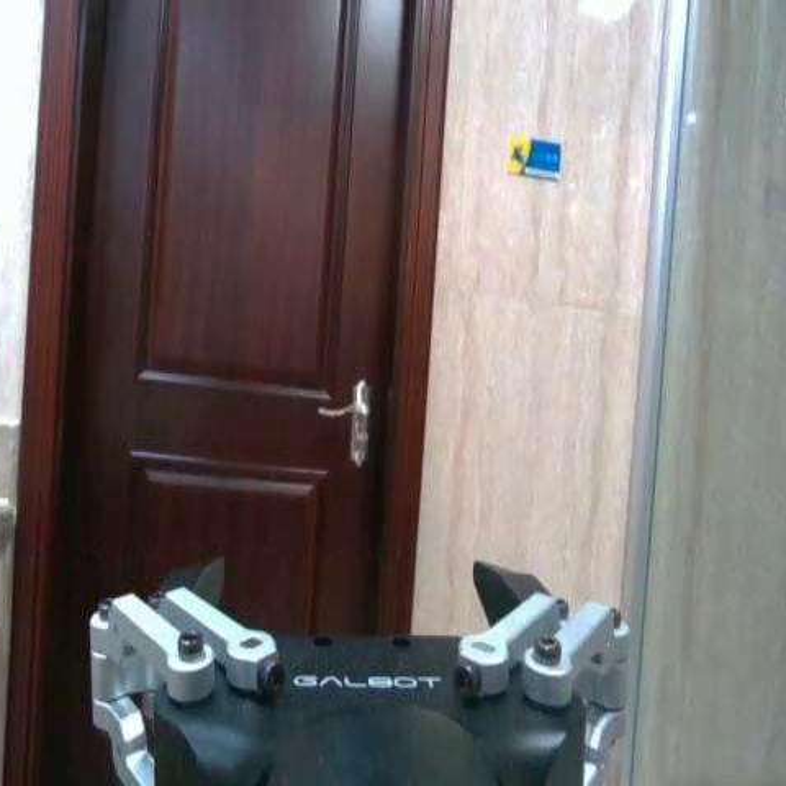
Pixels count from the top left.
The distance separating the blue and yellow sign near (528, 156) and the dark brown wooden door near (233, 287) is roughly 27 inches.
